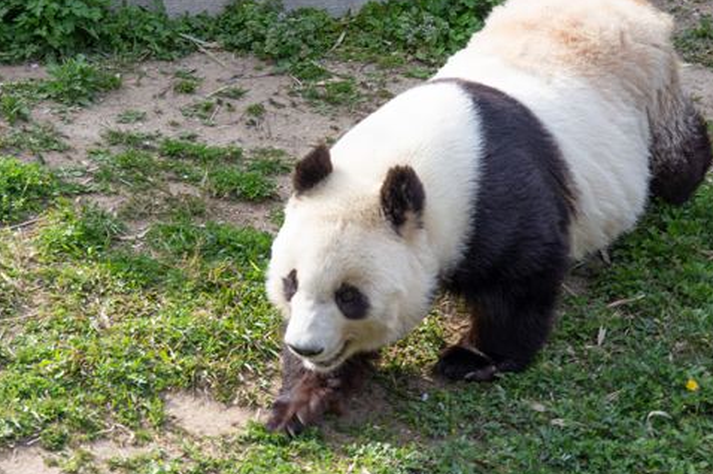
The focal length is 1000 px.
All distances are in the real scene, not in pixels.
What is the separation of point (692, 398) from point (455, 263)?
934 mm

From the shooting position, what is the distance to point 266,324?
3691mm

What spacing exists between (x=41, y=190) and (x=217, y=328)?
1214 millimetres

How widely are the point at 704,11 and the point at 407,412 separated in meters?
4.22

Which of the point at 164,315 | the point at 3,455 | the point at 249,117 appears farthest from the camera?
the point at 249,117

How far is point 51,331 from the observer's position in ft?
11.7

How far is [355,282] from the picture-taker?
3.05 metres

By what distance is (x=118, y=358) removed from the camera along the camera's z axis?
11.3 feet

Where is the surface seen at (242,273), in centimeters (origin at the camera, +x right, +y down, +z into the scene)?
(-45, 14, 393)

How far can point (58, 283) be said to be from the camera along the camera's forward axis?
377 centimetres

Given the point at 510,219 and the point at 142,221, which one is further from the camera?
the point at 142,221

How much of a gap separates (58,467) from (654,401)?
6.42 feet

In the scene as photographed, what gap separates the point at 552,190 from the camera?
3533 mm

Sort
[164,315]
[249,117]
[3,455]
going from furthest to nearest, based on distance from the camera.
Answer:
[249,117], [164,315], [3,455]

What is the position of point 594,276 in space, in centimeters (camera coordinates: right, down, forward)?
(99, 16, 418)

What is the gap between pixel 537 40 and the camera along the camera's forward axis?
4074 mm

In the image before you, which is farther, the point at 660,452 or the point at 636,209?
the point at 636,209

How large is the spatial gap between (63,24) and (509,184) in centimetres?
306

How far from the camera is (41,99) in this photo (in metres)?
5.02

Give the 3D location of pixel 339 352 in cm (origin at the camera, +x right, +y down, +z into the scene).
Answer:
(-6, 37, 319)

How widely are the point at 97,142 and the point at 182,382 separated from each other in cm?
177

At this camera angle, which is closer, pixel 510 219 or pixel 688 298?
pixel 510 219

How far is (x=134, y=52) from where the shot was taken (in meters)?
5.47
